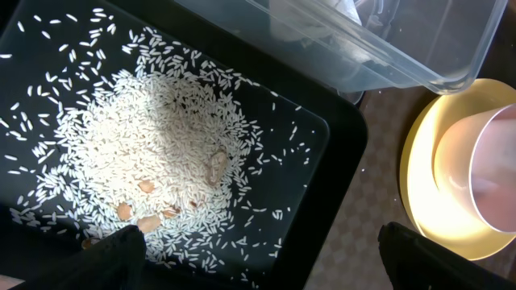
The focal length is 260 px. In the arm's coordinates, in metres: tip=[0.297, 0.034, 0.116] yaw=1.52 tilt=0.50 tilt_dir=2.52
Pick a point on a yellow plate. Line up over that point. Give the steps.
Yellow plate: pixel (443, 221)
Spot straight below the gripper: (215, 181)
Offset right in the picture ≈ 0.241 m
Offset up in the picture ≈ -0.054 m
Picture right, in the arm's axes = (cos(yaw), sin(yaw)) = (cos(1.52), sin(1.52)) = (0.051, 0.999)
Picture up, in the arm's axes = (-sin(yaw), cos(yaw)) = (-0.999, 0.051)
Move = offset right × picture right + offset up × picture up = 0.241 × (0.051, 0.999) + (-0.054) × (-0.999, 0.051) = (0.066, 0.238) m
New position = tip + move = (0.297, 0.034) + (0.066, 0.238) = (0.363, 0.272) m
Distance to move = √(0.066² + 0.238²) = 0.247 m
Lined up before moving (within 0.02 m)? 0.247 ≥ 0.02, so no
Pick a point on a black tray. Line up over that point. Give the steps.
Black tray: pixel (205, 37)
Spot straight below the gripper: (215, 181)
Offset right in the picture ≈ -0.009 m
Offset up in the picture ≈ 0.108 m
Picture right, in the arm's axes = (cos(yaw), sin(yaw)) = (cos(1.52), sin(1.52)) = (0.051, 0.999)
Picture up, in the arm's axes = (-sin(yaw), cos(yaw)) = (-0.999, 0.051)
Move = offset right × picture right + offset up × picture up = -0.009 × (0.051, 0.999) + 0.108 × (-0.999, 0.051) = (-0.108, -0.003) m
New position = tip + move = (0.297, 0.034) + (-0.108, -0.003) = (0.189, 0.031) m
Distance to move = √((-0.108)² + (-0.003)²) = 0.108 m
Lined up before moving (within 0.02 m)? 0.108 ≥ 0.02, so no
